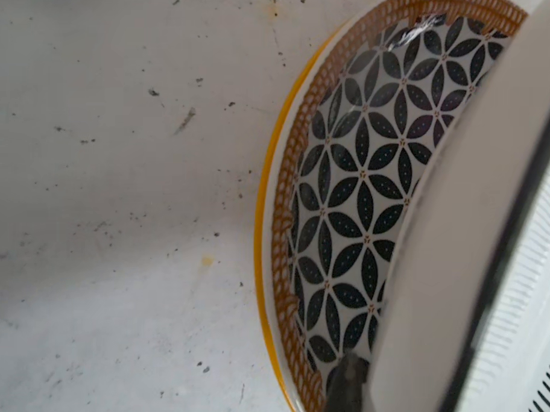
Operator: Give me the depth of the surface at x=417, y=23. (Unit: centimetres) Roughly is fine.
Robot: Its depth is about 16 centimetres.
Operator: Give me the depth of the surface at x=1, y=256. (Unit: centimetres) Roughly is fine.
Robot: Its depth is about 15 centimetres.
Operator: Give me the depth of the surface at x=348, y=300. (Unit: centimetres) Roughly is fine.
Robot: Its depth is about 15 centimetres.
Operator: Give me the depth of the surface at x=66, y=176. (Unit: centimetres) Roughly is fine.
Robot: Its depth is about 15 centimetres.
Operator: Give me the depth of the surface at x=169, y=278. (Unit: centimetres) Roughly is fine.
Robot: Its depth is about 16 centimetres.
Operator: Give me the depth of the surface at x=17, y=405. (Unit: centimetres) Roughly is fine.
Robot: Its depth is about 15 centimetres.
